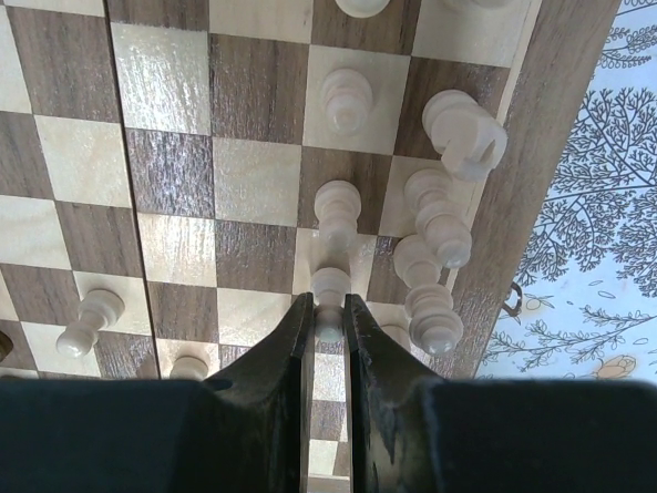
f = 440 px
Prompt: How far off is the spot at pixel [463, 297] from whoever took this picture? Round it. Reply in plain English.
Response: Depth: 17 centimeters.

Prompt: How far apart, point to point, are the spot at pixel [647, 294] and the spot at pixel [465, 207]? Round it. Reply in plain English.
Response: Roughly 12 centimeters.

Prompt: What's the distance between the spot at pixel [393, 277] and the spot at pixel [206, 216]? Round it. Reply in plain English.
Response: Around 7 centimeters, point to point.

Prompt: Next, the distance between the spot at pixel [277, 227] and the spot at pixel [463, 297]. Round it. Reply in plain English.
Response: Looks like 8 centimeters.

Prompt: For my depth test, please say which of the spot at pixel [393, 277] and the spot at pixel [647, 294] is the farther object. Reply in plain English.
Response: The more distant is the spot at pixel [647, 294].

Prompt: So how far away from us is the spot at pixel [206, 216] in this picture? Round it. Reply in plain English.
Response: Its depth is about 16 centimeters.

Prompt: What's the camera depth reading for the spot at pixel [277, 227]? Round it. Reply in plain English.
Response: 16 centimeters or so.

